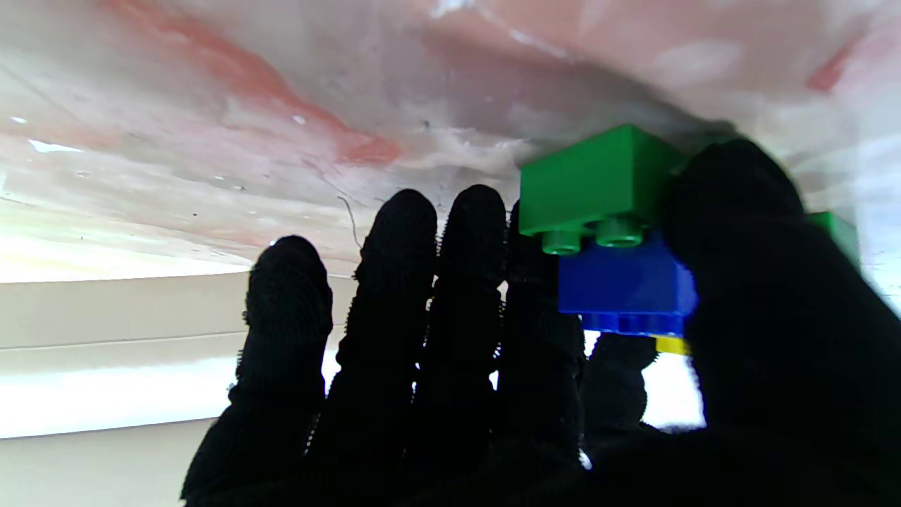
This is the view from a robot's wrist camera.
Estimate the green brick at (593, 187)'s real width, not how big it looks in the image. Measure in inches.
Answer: 1.3
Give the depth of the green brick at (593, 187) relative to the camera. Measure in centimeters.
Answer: 8.3
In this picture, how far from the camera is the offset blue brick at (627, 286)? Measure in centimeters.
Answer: 9.0
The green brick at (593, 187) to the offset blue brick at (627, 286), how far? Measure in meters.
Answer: 0.025
